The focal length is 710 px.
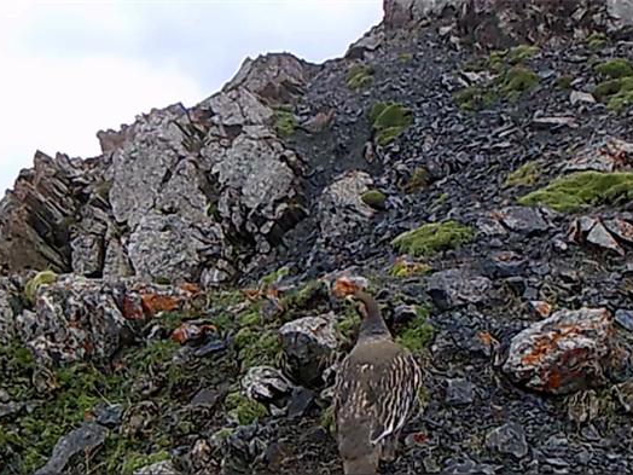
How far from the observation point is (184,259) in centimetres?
2127

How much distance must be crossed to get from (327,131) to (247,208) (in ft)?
25.6

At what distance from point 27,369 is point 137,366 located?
2283mm

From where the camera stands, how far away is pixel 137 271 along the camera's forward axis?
69.5 feet

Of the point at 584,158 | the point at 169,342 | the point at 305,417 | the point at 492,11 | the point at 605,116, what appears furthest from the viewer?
the point at 492,11

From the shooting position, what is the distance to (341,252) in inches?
786

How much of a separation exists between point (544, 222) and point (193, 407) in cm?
894

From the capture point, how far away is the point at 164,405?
38.1 ft

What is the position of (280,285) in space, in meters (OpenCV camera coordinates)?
(-0.89, 1.22, 18.02)

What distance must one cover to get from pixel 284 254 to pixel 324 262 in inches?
103

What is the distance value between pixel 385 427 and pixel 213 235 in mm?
14934

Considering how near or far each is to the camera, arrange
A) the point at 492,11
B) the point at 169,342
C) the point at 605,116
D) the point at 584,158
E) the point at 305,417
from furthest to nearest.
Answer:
the point at 492,11 → the point at 605,116 → the point at 584,158 → the point at 169,342 → the point at 305,417

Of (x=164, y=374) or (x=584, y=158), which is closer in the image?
(x=164, y=374)

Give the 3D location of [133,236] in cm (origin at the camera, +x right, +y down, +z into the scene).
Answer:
(-558, -4, 2208)

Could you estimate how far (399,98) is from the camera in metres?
31.2

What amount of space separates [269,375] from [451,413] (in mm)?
2933

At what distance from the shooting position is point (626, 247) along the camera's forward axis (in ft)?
45.9

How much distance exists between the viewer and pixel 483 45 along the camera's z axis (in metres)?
36.1

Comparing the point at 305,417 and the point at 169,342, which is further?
the point at 169,342

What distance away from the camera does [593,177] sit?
17.8 metres

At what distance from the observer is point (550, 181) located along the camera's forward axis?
750 inches

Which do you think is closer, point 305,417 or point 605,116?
point 305,417

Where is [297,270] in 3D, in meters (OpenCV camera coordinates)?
(-0.53, 0.92, 20.26)
